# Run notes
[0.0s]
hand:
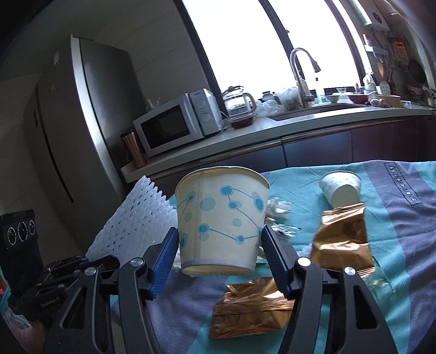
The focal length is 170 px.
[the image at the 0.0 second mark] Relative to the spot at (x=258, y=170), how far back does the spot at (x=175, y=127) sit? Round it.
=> 14 cm
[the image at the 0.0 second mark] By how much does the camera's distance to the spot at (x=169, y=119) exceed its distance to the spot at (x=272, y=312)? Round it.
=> 66 cm
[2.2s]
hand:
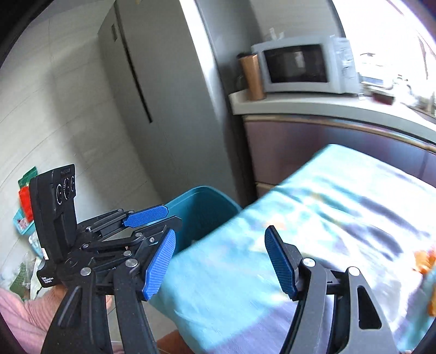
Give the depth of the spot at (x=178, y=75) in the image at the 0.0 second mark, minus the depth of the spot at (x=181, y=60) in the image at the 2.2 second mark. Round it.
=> 51 cm
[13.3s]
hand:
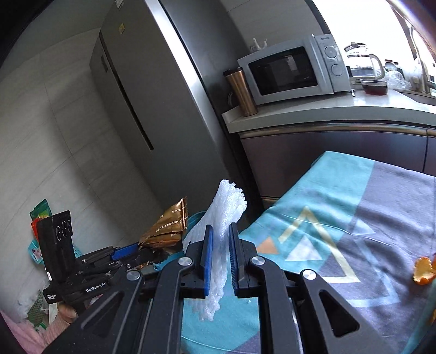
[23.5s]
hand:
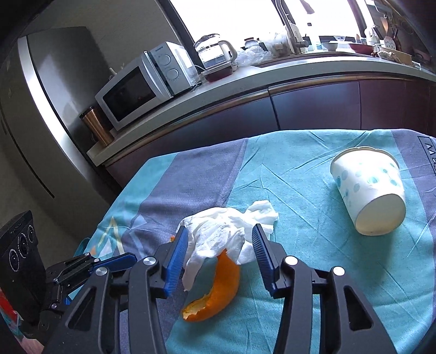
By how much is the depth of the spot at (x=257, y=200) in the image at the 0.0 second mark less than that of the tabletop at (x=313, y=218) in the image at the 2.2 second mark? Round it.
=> 8 cm
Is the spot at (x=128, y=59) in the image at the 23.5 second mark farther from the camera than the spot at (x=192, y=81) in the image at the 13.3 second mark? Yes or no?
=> yes
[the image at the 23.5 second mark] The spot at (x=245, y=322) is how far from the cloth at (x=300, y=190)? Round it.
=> 14 cm
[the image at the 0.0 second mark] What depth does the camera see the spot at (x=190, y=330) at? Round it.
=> 15 cm
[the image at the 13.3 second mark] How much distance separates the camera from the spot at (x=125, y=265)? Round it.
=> 17 cm
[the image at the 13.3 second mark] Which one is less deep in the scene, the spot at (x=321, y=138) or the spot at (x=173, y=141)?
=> the spot at (x=321, y=138)
